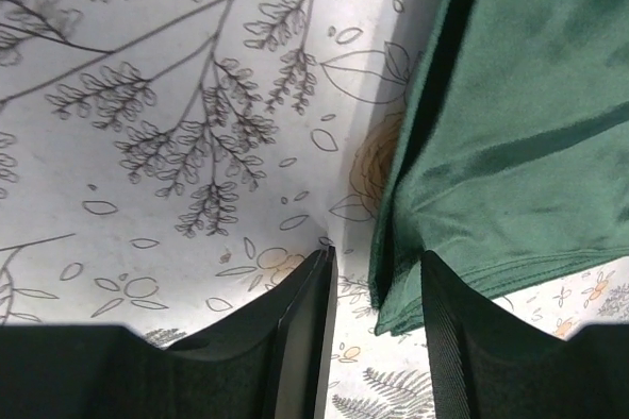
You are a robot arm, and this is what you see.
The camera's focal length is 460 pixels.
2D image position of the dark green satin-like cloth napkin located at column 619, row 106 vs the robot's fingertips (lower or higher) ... higher
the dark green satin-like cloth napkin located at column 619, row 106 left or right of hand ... right
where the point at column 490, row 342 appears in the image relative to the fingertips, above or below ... below
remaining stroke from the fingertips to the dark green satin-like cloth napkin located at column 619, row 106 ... 5.3 centimetres
